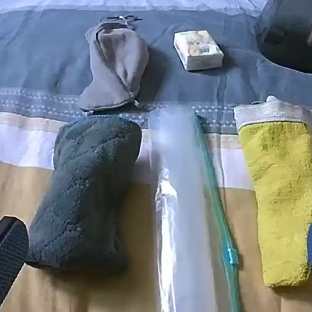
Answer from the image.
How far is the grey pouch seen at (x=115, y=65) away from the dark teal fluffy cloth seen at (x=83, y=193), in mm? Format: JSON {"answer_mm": 221}
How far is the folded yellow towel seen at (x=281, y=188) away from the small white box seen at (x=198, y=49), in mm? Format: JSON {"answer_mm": 243}
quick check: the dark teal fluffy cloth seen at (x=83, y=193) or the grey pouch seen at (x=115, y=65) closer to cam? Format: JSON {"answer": "dark teal fluffy cloth"}
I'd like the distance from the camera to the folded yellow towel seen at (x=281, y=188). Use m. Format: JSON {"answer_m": 0.27}
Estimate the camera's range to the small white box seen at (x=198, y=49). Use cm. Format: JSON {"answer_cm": 45}
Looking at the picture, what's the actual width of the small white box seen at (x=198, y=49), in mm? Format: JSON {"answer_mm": 59}
